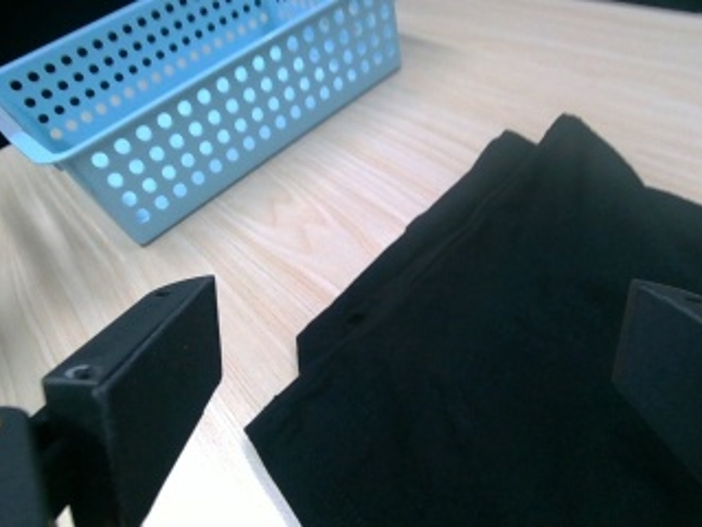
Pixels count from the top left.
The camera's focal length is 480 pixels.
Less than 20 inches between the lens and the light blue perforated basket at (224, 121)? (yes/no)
Yes.

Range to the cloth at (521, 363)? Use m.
0.194 metres.

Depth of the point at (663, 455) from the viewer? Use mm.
Its depth is about 156 millimetres.

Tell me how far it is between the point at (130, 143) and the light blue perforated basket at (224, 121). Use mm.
65 millimetres or so.

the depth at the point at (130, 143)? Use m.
It's 0.295 metres away.

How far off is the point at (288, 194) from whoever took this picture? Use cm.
It's about 34.2 centimetres away.

